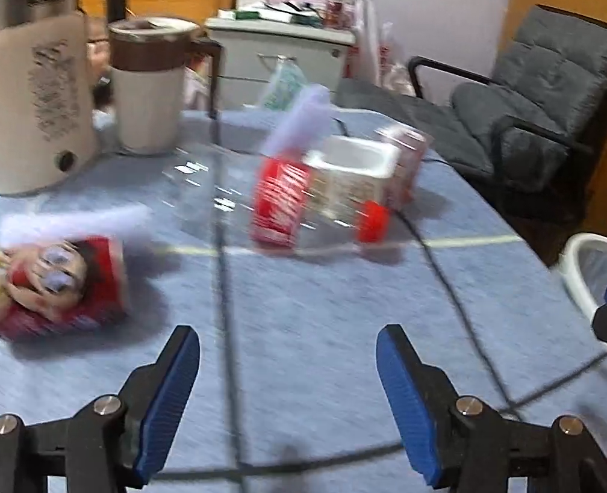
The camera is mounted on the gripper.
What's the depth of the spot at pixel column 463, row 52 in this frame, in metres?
Depth: 1.206 metres.
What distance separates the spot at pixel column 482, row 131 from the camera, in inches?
27.3 inches from the camera.
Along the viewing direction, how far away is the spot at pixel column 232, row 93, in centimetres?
The camera is 95.9 centimetres from the spot at pixel column 232, row 93.
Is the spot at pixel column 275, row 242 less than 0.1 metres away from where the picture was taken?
no
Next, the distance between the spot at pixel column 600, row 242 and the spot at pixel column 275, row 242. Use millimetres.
Approximately 430 millimetres.
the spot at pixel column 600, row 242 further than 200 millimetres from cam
yes
